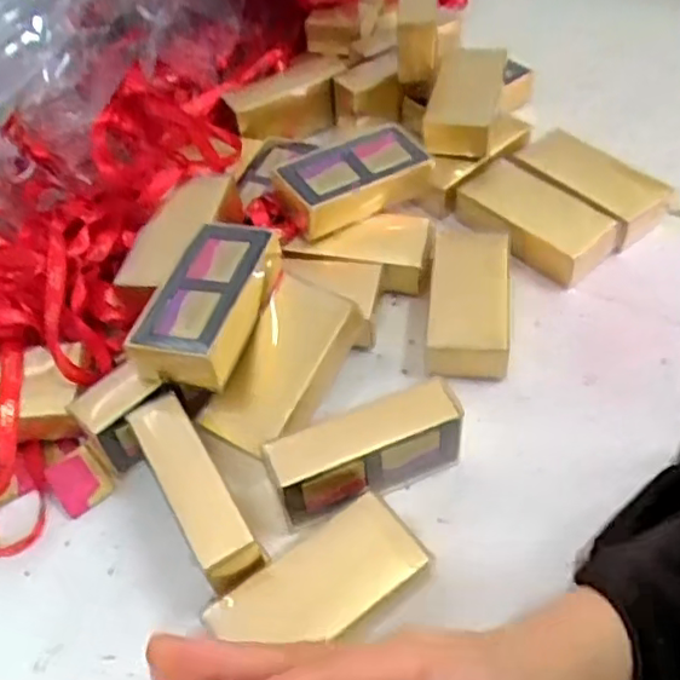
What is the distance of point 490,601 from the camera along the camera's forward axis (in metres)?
0.381

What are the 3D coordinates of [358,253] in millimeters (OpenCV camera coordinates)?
(14, -64, 529)

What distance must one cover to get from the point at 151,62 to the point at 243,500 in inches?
16.86

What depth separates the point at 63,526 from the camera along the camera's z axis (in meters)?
0.449

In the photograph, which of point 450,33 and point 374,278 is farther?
point 450,33

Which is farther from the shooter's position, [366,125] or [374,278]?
[366,125]

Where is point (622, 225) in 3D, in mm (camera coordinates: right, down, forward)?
(215, -87, 541)

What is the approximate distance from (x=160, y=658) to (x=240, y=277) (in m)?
0.268

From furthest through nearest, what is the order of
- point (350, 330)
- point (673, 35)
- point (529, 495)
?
1. point (673, 35)
2. point (350, 330)
3. point (529, 495)

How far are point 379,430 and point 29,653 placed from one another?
9.23 inches

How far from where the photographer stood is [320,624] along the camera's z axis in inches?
14.93

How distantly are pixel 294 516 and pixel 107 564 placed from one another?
0.119 m

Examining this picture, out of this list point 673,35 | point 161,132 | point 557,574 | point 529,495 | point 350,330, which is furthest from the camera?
point 673,35

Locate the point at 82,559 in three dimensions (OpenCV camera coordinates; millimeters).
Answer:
(-158, 135, 437)

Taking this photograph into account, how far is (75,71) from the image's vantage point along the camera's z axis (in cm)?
70.7

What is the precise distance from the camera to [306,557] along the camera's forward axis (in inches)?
15.66

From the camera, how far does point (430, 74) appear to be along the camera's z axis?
0.663 metres

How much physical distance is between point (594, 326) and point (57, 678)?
1.363ft

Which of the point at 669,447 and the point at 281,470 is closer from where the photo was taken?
the point at 281,470

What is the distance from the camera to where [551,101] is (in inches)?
27.34

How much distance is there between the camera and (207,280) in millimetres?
454

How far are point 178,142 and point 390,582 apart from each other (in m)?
0.433

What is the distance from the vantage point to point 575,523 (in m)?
0.421
